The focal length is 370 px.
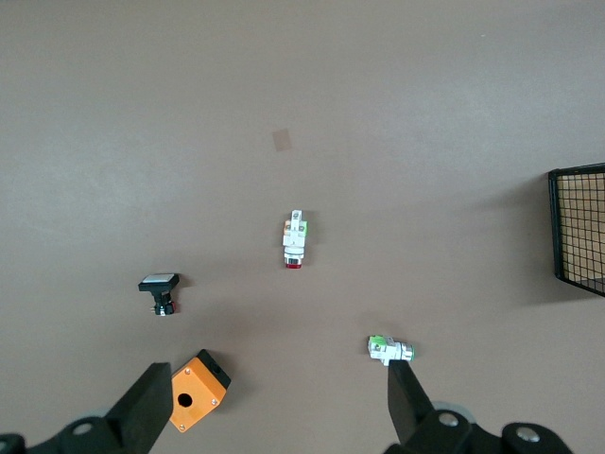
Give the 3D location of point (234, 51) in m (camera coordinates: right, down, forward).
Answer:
(-0.100, -0.255, 0.519)

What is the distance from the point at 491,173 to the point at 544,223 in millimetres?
106

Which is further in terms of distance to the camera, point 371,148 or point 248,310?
point 248,310

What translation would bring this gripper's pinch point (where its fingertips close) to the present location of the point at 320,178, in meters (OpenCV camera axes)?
(0.033, -0.139, 0.368)

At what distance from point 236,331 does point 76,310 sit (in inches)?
10.36

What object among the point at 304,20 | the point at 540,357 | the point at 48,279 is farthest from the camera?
the point at 48,279

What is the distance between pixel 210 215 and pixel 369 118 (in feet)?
0.89

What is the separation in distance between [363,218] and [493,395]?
1.105 ft

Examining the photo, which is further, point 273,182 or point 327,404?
point 327,404

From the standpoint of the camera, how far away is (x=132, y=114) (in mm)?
539

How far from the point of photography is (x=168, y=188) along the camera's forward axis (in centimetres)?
54.9

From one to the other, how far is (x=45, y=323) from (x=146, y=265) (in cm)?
20.1

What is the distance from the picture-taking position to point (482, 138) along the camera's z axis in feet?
1.68

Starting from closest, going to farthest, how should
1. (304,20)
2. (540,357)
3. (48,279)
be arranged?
(304,20) < (540,357) < (48,279)

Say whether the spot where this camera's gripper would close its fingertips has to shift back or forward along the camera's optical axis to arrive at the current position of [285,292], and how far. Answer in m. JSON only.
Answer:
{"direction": "forward", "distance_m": 0.391}

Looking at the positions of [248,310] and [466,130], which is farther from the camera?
[248,310]

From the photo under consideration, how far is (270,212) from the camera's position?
1.781ft

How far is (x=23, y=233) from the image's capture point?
573mm

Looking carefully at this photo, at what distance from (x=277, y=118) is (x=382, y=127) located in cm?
15.0

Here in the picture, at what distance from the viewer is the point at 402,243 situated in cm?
53.5

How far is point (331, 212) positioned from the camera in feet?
1.76

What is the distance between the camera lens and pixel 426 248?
534mm

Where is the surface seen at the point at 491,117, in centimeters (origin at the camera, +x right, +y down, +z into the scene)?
(25.9, -15.8, 50.7)

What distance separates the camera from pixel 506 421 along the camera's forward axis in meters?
0.56

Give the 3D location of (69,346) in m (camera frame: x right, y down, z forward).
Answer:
(-0.384, 0.188, 0.591)

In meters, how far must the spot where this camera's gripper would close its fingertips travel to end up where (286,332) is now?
0.41

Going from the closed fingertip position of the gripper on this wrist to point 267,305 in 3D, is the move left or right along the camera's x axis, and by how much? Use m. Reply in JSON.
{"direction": "left", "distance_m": 0.048}
